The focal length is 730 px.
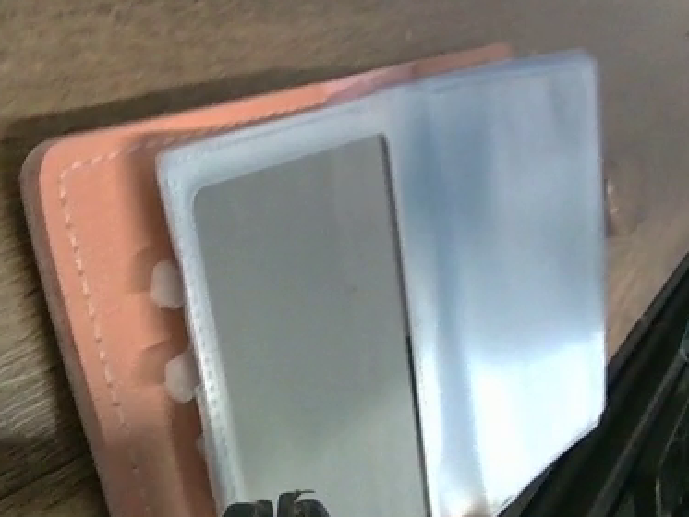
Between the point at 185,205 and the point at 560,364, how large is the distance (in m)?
0.125

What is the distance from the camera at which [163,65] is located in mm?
104

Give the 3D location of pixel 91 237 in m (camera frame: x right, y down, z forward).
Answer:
(-0.031, -0.003, 0.086)

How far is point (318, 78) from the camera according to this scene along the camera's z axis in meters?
0.136

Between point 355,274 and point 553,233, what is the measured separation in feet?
0.245

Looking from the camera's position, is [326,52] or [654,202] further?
[654,202]

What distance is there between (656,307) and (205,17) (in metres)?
0.326

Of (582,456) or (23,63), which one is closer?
(23,63)

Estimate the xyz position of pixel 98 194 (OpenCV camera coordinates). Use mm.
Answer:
(-30, -8, 87)

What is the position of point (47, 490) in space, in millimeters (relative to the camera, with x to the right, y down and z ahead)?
(-37, 29, 86)

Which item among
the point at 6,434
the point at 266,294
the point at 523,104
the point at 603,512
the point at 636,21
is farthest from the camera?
the point at 636,21

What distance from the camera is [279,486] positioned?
10.9 cm

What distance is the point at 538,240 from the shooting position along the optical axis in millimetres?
177

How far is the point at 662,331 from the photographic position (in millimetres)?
390

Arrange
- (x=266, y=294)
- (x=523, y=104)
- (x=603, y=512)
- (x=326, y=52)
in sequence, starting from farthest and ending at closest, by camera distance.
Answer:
(x=603, y=512) > (x=523, y=104) > (x=326, y=52) > (x=266, y=294)

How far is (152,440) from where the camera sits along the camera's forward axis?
9.4 cm

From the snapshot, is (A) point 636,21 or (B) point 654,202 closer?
(A) point 636,21

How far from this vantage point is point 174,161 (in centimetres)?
9.1

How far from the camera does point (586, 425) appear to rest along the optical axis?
0.199 metres

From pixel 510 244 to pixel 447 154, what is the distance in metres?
0.030

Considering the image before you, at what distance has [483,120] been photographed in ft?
0.519

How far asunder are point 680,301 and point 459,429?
12.40 inches

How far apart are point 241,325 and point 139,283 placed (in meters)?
0.016
